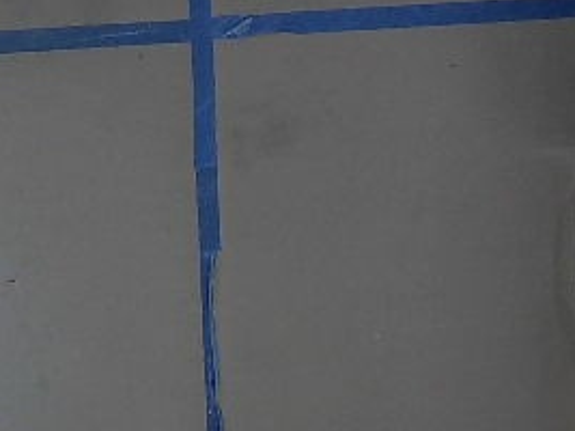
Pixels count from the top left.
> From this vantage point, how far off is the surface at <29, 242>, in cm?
Around 44.6 cm
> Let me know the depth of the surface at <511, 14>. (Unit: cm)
Around 45.9 cm
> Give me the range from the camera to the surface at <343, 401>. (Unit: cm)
Around 48.4 cm
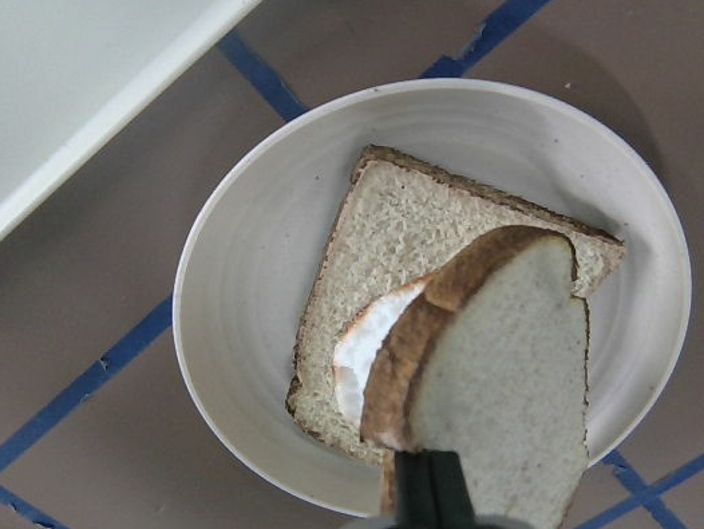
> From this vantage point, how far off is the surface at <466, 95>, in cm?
Around 19.7 cm
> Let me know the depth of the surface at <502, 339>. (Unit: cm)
Around 16.1 cm
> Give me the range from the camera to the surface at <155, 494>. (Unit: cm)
Around 31.2 cm
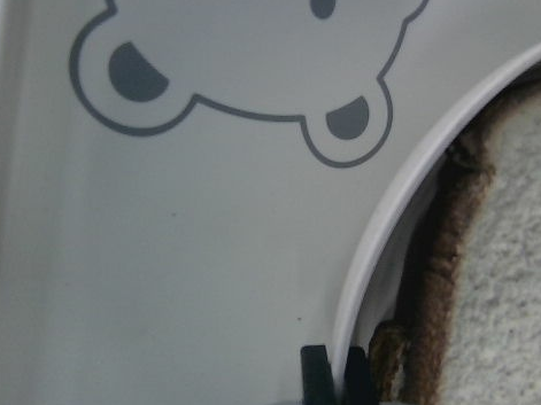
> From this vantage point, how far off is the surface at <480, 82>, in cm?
Around 20.3 cm
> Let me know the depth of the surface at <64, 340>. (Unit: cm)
Around 16.3 cm
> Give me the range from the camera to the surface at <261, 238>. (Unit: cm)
Around 18.2 cm
